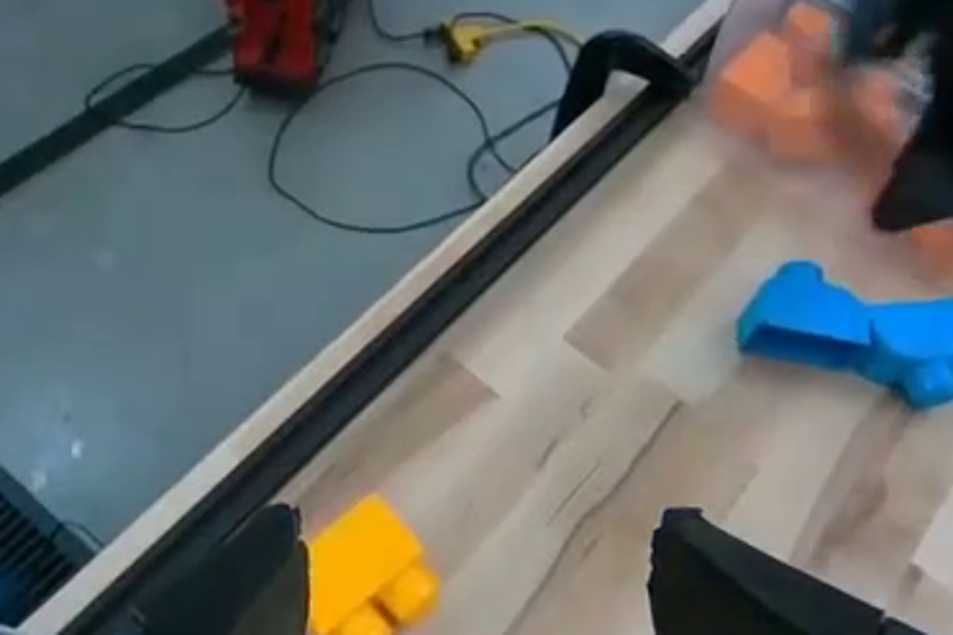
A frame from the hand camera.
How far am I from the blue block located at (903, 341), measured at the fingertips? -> approximately 18 inches
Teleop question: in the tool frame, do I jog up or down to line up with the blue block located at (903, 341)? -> down
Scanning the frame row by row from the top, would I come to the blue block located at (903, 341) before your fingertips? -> yes
